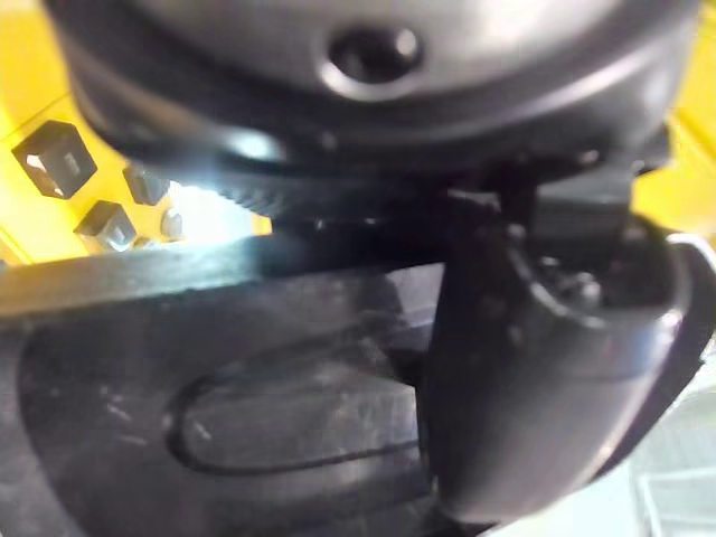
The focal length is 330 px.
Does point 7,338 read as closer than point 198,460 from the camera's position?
Yes

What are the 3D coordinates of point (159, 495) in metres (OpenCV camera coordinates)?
(-0.056, 0.054, 0.087)

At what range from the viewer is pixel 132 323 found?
6.9cm

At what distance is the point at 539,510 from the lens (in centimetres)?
6.7

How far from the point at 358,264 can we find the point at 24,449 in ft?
0.28

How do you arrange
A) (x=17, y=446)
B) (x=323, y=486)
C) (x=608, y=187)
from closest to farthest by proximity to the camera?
(x=608, y=187)
(x=17, y=446)
(x=323, y=486)

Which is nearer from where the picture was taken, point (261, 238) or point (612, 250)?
point (612, 250)

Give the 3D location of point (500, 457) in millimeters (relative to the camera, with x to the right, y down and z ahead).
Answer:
(24, 32, 62)

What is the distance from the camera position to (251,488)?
0.10 metres

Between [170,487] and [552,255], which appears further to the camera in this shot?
[170,487]

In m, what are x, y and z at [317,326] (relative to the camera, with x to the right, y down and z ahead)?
(-0.013, 0.009, 0.079)

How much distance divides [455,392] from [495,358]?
1.5 centimetres

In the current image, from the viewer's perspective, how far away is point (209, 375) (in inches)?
3.08

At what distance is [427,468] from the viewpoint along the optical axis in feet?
0.27

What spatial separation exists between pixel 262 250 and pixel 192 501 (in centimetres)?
7.2

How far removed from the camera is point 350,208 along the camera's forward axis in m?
0.07

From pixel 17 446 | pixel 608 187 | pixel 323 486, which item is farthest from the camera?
pixel 323 486

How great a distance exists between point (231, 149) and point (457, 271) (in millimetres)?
42

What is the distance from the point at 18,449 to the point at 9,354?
0.94 inches

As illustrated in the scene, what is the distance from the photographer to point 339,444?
0.10 meters

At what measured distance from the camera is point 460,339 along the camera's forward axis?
0.06m

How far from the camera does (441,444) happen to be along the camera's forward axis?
74 millimetres

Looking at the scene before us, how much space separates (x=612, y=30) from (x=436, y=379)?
0.06m
